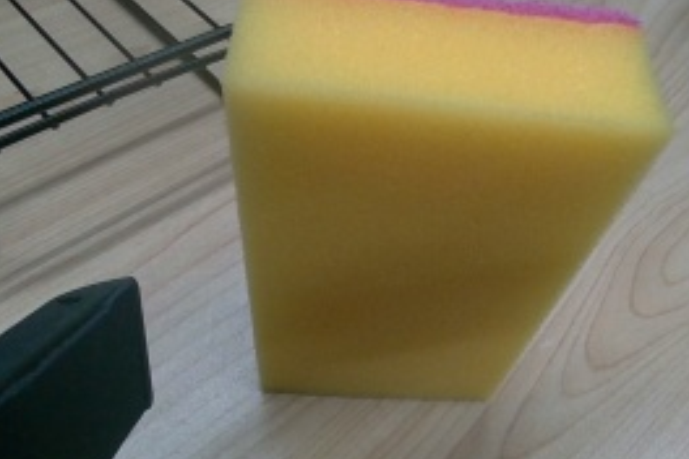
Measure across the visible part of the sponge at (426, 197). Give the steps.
Actual size: about 6.7 cm
Opposite edges: (236, 174), (609, 221)
Apparent size = sqrt((609 - 236)^2 + (221 - 174)^2) = 376 px
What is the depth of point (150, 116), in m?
0.227
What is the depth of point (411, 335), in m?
0.138
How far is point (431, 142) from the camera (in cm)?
8.8
